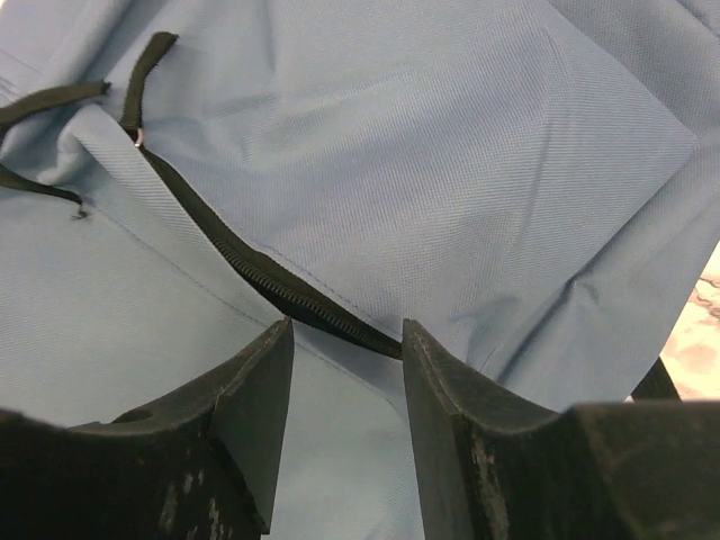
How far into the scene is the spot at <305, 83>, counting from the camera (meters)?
0.175 meters.
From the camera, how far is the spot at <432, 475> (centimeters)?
8.5 centimeters.
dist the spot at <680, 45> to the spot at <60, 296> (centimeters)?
28.8 centimeters.
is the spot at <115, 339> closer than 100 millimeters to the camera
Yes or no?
No.
